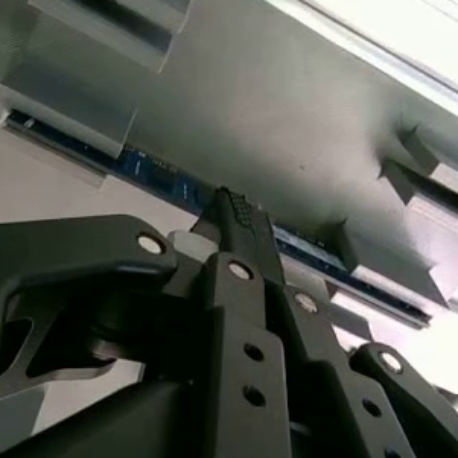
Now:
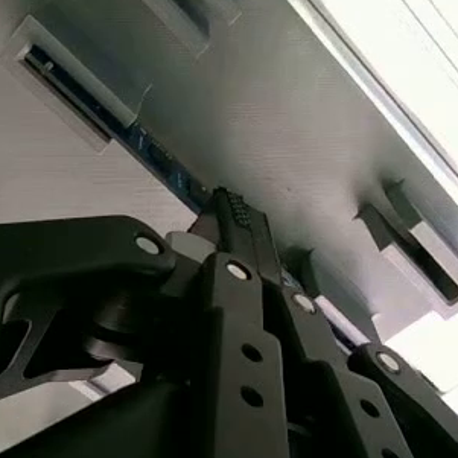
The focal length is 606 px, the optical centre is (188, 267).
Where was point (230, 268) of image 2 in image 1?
[232, 268]
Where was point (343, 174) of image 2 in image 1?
[356, 137]
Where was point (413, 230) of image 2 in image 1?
[433, 175]
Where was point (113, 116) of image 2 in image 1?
[101, 152]
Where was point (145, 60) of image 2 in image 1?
[124, 87]
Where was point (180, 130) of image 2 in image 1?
[178, 142]
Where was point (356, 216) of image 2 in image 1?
[380, 175]
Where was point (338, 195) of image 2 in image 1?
[356, 159]
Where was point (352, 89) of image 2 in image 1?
[334, 52]
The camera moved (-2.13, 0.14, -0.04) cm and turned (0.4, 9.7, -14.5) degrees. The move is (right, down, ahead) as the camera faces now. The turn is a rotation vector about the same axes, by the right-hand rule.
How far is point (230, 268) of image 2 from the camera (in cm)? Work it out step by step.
Match in image 1: (232, 268)
Lens distortion: small
With the camera's turn undone = (232, 268) rotated by (-0.4, -9.7, 14.5) degrees = (128, 270)
Shift in x = 128 − 230 = -102 px
Pixels from centre = 128 − 188 = -60 px
Depth = (focal length × move right − pixels from centre × move ahead) ÷ shift = (606 × (-2.13) − (-60) × (-0.04)) ÷ (-102) = (-1290.78 − 2.4) ÷ (-102) = -1293.18 ÷ (-102) = 12.7 cm
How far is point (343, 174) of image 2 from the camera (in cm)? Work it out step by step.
Match in image 1: (356, 137)
Lens distortion: small
With the camera's turn undone = (356, 137) rotated by (-0.4, -9.7, 14.5) degrees = (276, 178)
Shift in x = 276 − 343 = -67 px
Pixels from centre = 276 − 188 = 88 px
Depth = (focal length × move right − pixels from centre × move ahead) ÷ shift = (606 × (-2.13) − 88 × (-0.04)) ÷ (-67) = (-1290.78 − (-3.52)) ÷ (-67) = -1287.26 ÷ (-67) = 19.2 cm
